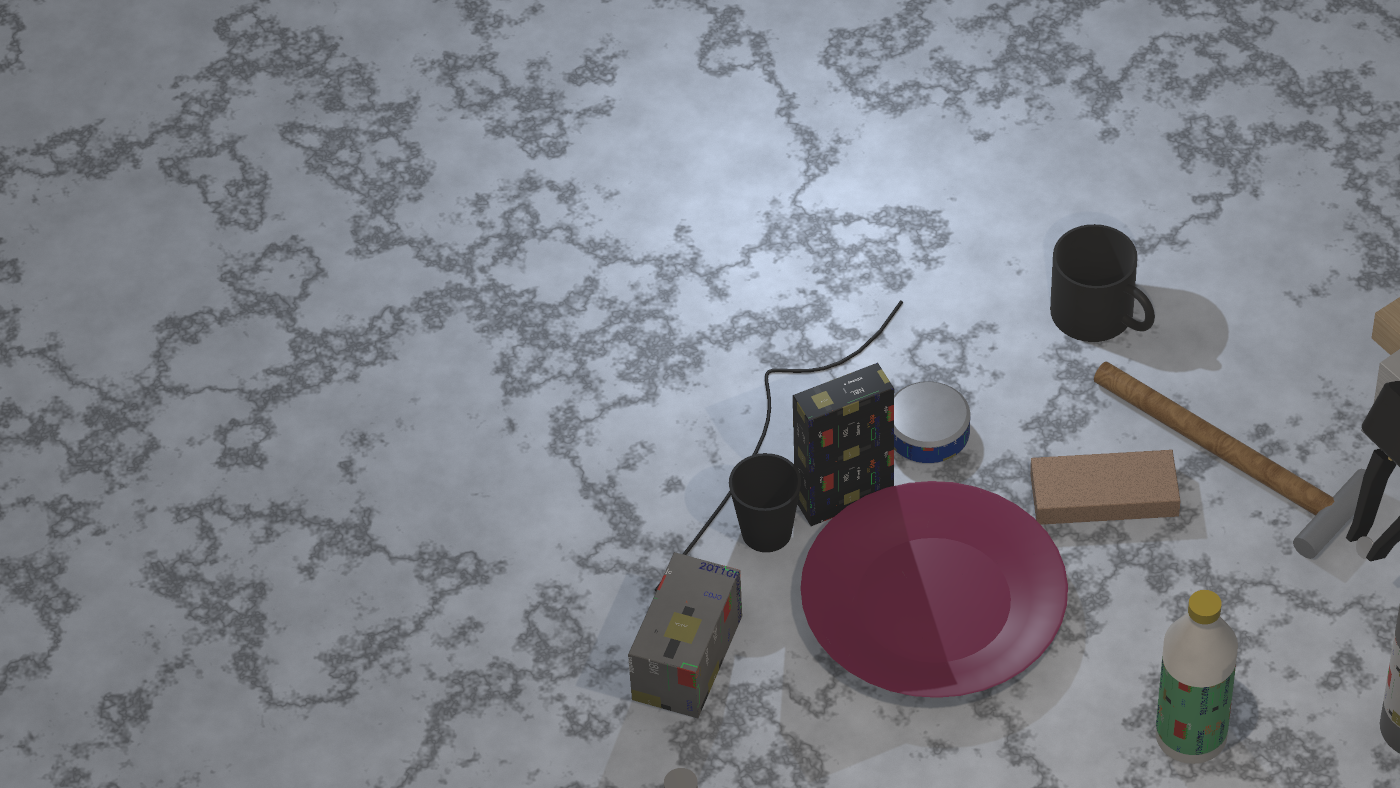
how far between the coin at x=1364, y=546 and the can at x=930, y=422
A. 0.5 m
B. 0.3 m
A. 0.5 m
how far between the spot at x=1202, y=678 and the box at x=843, y=441
A. 0.2 m
B. 0.4 m
B. 0.4 m
how far between the spot at x=1336, y=581 and the spot at x=770, y=380
A. 2.5 m
B. 1.2 m
C. 0.3 m
D. 0.6 m
D. 0.6 m
how far between the spot at x=1149, y=320 and the spot at x=1011, y=654
A. 1.0 m
B. 0.4 m
C. 0.6 m
B. 0.4 m
how far between the spot at x=591, y=383 and the spot at x=939, y=447
A. 0.4 m
B. 0.2 m
A. 0.4 m
The coin at x=1364, y=546: less than 2 m from camera?
A. Yes
B. No
B. No
What's the camera depth reading for the box at x=843, y=441?
A. 4.0 m
B. 8.2 m
A. 4.0 m
what depth is the can at x=930, y=422 at
A. 2.1 m
B. 4.1 m
C. 1.1 m
B. 4.1 m
